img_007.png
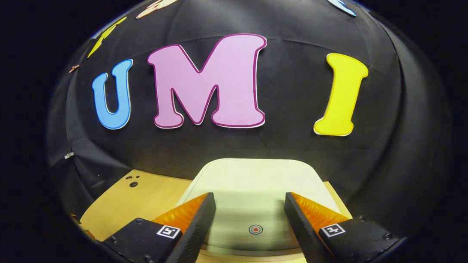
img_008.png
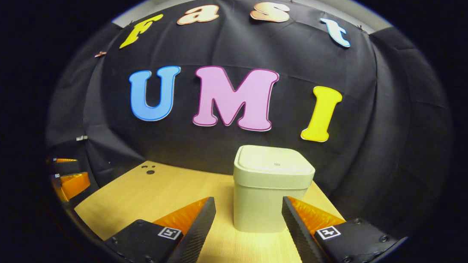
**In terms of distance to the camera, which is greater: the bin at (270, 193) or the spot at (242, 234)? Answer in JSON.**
{"value": "spot at (242, 234)"}

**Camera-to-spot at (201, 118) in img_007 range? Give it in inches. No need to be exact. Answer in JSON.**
{"value_in": 15}

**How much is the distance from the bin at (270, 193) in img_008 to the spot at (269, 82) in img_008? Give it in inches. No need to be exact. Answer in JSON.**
{"value_in": 18}

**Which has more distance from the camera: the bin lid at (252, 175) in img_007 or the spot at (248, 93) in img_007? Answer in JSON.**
{"value": "spot at (248, 93) in img_007"}

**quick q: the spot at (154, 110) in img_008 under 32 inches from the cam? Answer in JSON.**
{"value": true}

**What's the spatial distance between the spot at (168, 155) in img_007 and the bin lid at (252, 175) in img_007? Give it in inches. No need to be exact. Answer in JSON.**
{"value_in": 16}

